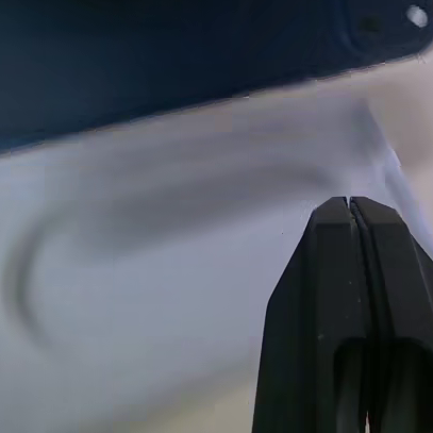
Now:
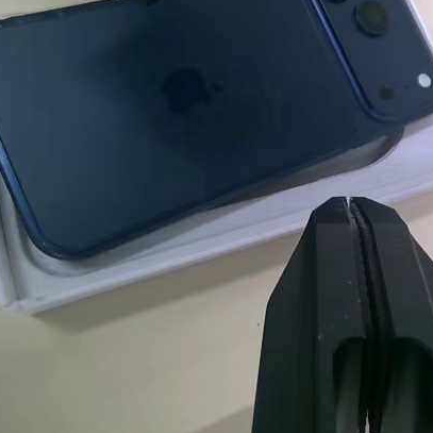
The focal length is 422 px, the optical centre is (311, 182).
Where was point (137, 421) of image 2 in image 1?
out of view
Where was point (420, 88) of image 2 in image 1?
moved
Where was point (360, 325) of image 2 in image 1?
on the gripper
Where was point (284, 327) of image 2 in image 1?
on the gripper
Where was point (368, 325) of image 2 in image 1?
on the gripper
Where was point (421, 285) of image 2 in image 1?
on the gripper
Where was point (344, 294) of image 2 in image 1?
on the gripper
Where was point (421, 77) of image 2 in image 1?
moved
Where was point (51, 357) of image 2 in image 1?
out of view
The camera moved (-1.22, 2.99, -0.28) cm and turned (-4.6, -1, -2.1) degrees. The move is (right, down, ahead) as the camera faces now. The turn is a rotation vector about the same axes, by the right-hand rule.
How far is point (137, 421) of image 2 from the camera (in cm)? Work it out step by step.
Match in image 1: out of view, so can't triangulate
Depth ≈ 13.6 cm
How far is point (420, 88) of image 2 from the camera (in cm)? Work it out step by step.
Match in image 1: it moved, so can't triangulate
Depth ≈ 18.3 cm
